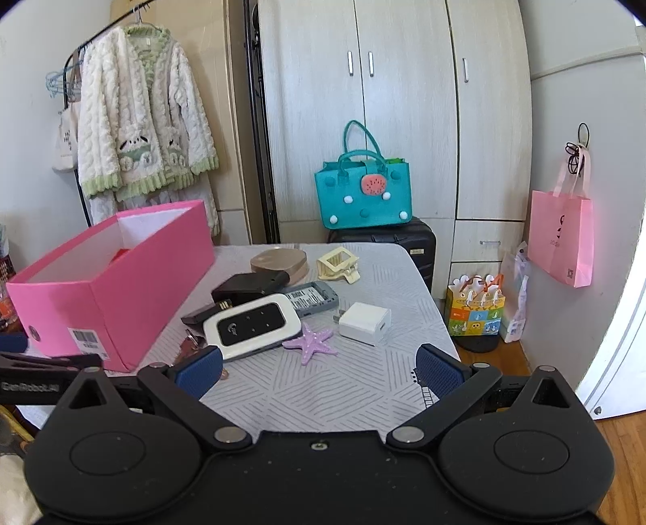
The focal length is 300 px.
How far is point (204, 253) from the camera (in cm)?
44.4
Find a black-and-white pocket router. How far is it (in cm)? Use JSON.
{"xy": [252, 325], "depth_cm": 29.6}
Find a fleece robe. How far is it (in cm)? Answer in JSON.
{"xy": [137, 133], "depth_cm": 73.5}
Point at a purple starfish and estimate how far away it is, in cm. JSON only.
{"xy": [311, 341], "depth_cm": 28.9}
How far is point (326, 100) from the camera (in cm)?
91.8
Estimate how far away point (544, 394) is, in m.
0.070
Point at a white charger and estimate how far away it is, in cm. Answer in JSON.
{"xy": [365, 323], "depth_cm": 28.6}
